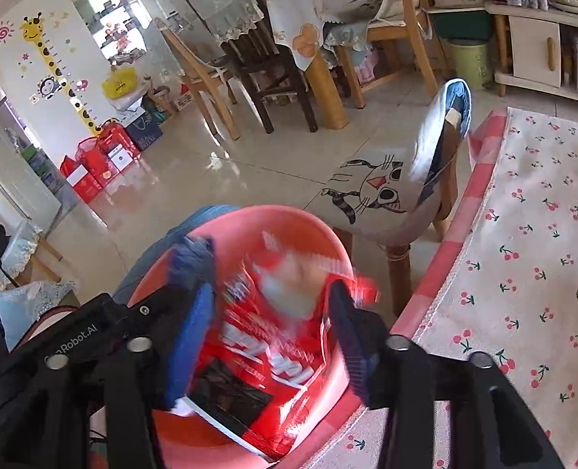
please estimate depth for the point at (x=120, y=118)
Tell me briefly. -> The camera is 2.483 m from the point at (x=120, y=118).
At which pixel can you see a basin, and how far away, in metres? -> (x=333, y=384), 0.136 m
